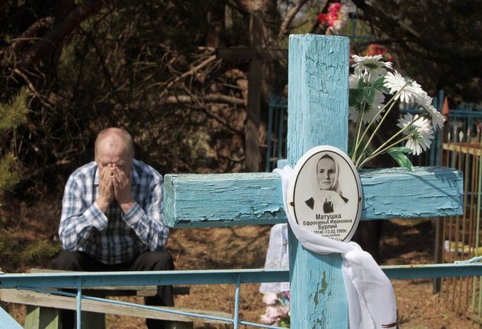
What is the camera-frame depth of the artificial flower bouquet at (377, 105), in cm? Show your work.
Opposite edges: (358, 55), (358, 169)
Real size across the view ≈ 24.9 cm
Size in pixels = 169 - 55 = 114 px
Focal length ≈ 1370 px
Depth = focal length * real size / size in pixels = 1370 * 24.9 / 114 = 299.2 cm
